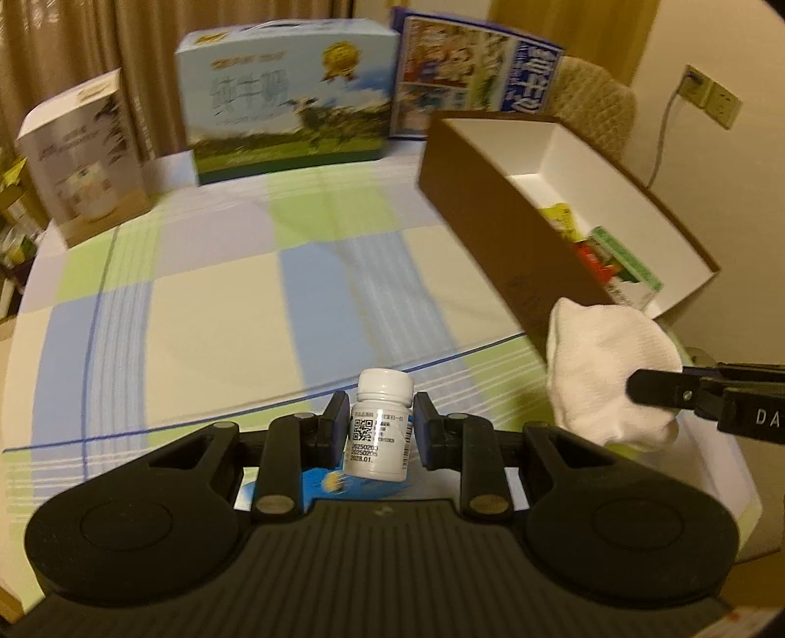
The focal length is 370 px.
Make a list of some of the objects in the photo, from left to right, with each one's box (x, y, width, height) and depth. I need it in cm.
- blue milk carton box: [176, 19, 222, 165]; 38.4 cm
- blue box: [391, 7, 172, 132]; 45.9 cm
- brown open box: [419, 111, 300, 246]; 33.9 cm
- yellow packet: [540, 203, 44, 40]; 47.3 cm
- beige quilted chair: [545, 56, 91, 104]; 60.8 cm

